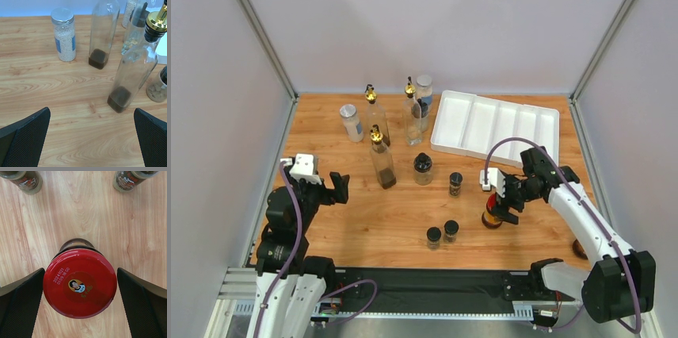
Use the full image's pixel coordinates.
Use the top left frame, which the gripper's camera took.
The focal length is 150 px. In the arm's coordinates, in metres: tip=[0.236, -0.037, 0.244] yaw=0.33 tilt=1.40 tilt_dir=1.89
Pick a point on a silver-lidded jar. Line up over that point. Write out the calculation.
Silver-lidded jar: at (64, 35)
Spot straight below the gripper: (86, 150)
Error right in the image ≈ -0.071 m
Error up in the image ≈ 0.268 m
Image right, in the arm's axes = (cos(yaw), sin(yaw)) = (cos(0.33), sin(0.33)) = (0.946, 0.324)
Image up, in the arm's axes = (-sin(yaw), cos(yaw)) = (-0.324, 0.946)
Move = error right · image right + error up · image up = -0.071 · (0.946, 0.324) + 0.268 · (-0.324, 0.946) = (-0.154, 0.231) m
New position = tip + move = (0.236, -0.037) + (-0.154, 0.231) = (0.082, 0.194) m
Length of the move = √((-0.154)² + 0.231²) = 0.278 m
Lined up before moving (within 0.02 m)? 0.278 ≥ 0.02, so no
